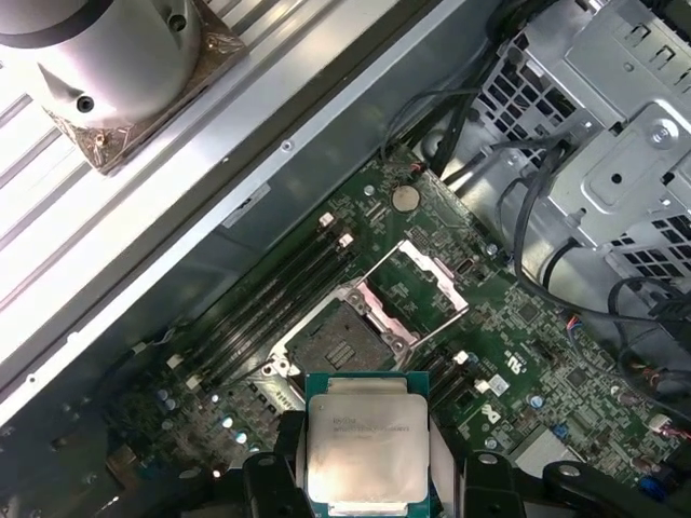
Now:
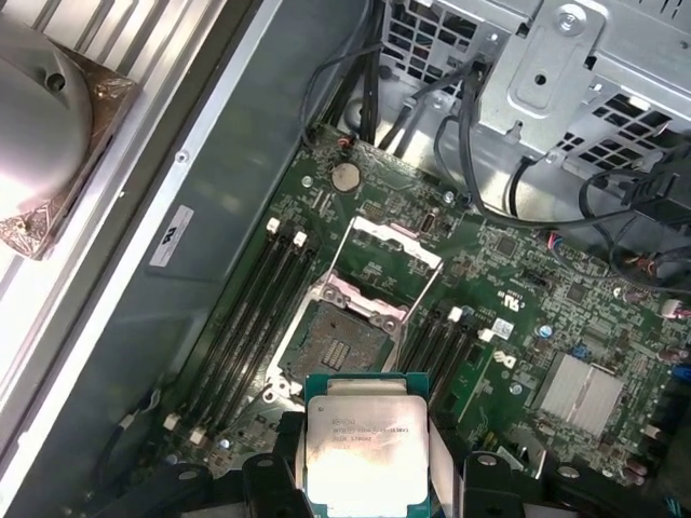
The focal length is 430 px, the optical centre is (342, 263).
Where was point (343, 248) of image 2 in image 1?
[382, 263]
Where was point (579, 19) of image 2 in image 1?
[671, 136]
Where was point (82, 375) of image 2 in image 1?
[137, 300]
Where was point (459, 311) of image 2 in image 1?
[465, 355]
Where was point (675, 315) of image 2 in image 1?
[660, 430]
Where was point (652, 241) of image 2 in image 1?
[663, 356]
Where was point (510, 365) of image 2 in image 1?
[493, 420]
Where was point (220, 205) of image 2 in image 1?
[292, 189]
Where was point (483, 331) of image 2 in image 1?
[480, 382]
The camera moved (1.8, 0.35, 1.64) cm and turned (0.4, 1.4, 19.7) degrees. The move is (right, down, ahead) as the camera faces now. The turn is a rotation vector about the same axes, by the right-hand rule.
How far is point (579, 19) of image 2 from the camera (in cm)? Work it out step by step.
Same point in image 1: (671, 136)
Lens distortion: small
Without the rotation = (671, 136) rotated by (-0.4, -1.4, -19.7) degrees = (594, 42)
Disparity in y = 42 − 19 = 23 px
Pixels from centre = 42 − 263 = -221 px
Depth = (focal length × move down − pixels from centre × move ahead) / disparity = (430 × 0.35 − (-221) × 1.64) / 23 = (150.5 − (-362.44)) / 23 = 512.94 / 23 = 22.3 cm
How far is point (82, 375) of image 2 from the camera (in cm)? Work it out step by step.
Same point in image 1: (137, 300)
Lens distortion: small
Without the rotation = (137, 300) rotated by (-0.4, -1.4, -19.7) degrees = (149, 373)
Disparity in x = 149 − 82 = 67 px
Pixels from centre = 149 − 342 = -193 px
Depth = (focal length × move right − pixels from centre × move ahead) / disparity = (430 × 1.8 − (-193) × 1.64) / 67 = (774 − (-316.52)) / 67 = 1090.52 / 67 = 16.3 cm
